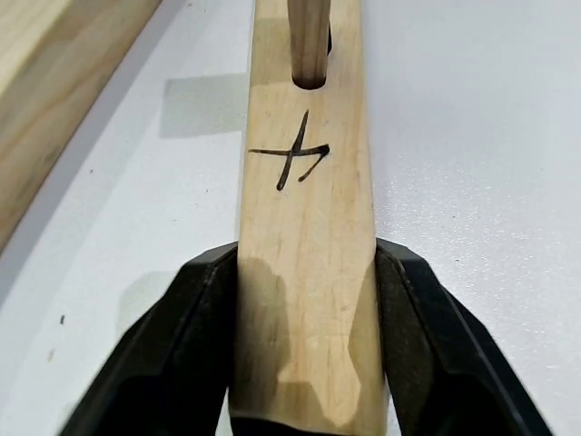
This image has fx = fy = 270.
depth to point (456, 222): 11 centimeters
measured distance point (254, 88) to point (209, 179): 4 centimeters
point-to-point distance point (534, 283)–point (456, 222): 4 centimeters
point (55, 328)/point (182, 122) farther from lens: Point (182, 122)
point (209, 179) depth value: 12 centimeters
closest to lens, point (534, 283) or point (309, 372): Point (309, 372)
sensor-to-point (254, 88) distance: 11 centimeters
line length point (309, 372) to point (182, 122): 12 centimeters
